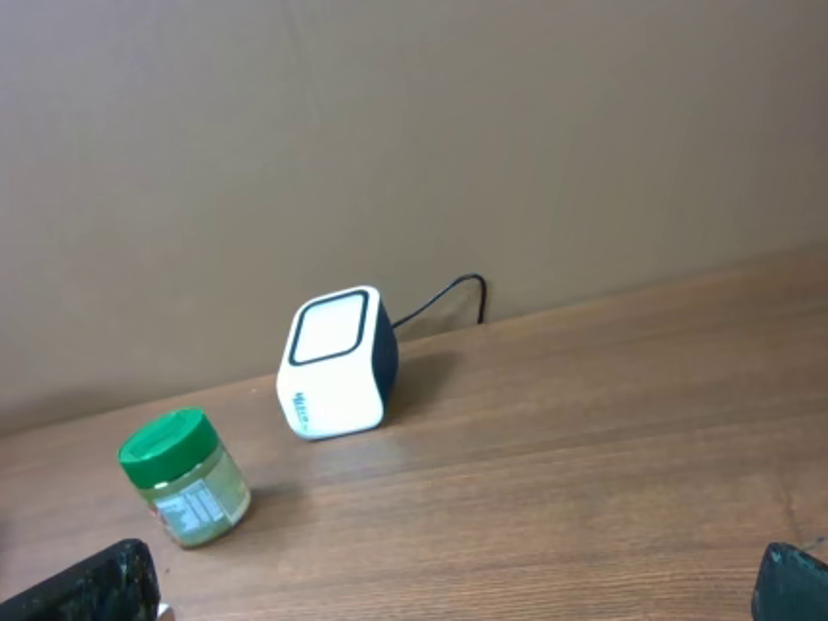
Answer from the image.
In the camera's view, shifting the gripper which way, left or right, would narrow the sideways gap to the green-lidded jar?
Left
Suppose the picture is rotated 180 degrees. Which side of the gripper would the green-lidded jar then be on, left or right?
Right
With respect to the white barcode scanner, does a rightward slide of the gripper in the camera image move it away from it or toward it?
Away from it
